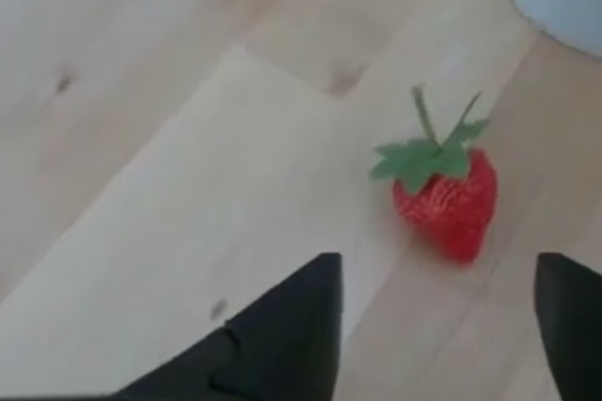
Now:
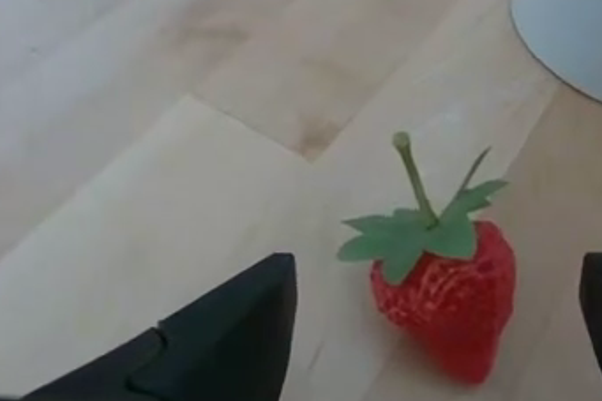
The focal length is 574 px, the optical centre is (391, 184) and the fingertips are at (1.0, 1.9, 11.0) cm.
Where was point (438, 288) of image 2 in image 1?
[443, 198]
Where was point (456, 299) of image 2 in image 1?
[455, 205]
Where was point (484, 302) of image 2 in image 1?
[474, 208]
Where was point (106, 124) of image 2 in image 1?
[174, 72]
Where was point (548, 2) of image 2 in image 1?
out of view
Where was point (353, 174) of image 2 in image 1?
[374, 108]
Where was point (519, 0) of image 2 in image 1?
out of view
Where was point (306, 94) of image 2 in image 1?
[334, 42]
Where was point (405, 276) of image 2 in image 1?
[419, 189]
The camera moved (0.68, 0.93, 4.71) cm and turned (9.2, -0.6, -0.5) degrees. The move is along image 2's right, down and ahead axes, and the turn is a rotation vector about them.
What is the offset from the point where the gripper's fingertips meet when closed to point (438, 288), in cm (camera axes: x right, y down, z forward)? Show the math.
Same point in image 1: (443, 198)
Lens distortion: small
With the camera's turn undone = (443, 198) rotated by (-9.2, 0.6, 0.5) degrees = (449, 292)
Shift in x = 449 − 438 = 11 px
Pixels from centre = 449 − 391 = 58 px
Depth = (focal length × move right − pixels from centre × move ahead) ÷ shift = (574 × 0.68 − 58 × 4.71) ÷ 11 = (390.32 − 273.18) ÷ 11 = 117.14 ÷ 11 = 10.6 cm
Right of the camera = (x − centre x) × depth ÷ focal length = (438 − 391) × 10.6 ÷ 574 = 0.9 cm
Down from the camera = (y − centre y) × depth ÷ focal length = (288 − 184) × 10.6 ÷ 574 = 1.9 cm
From the fingertips = (right, down, depth) − fingertips = (0.9, 1.9, 10.6) − (1.0, 1.9, 11.0) = (-0.1, 0.0, -0.4) cm
Is that point where the fingertips would close? yes
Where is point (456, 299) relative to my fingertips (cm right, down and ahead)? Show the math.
Same point in image 1: (455, 205)
Lens distortion: small
With the camera's turn undone = (455, 205) rotated by (-9.2, 0.6, 0.5) degrees = (462, 299)
Shift in x = 462 − 456 = 6 px, too small to triangulate
Depth by eye ≈ 11.5 cm
Right of the camera = (x − centre x) × depth ÷ focal length = (456 − 391) × 11.5 ÷ 574 = 1.3 cm
Down from the camera = (y − centre y) × depth ÷ focal length = (299 − 184) × 11.5 ÷ 574 = 2.3 cm
From the fingertips = (right, down, depth) − fingertips = (1.3, 2.3, 11.5) − (1.0, 1.9, 11.0) = (0.3, 0.4, 0.5) cm
Is that point where the fingertips would close? yes
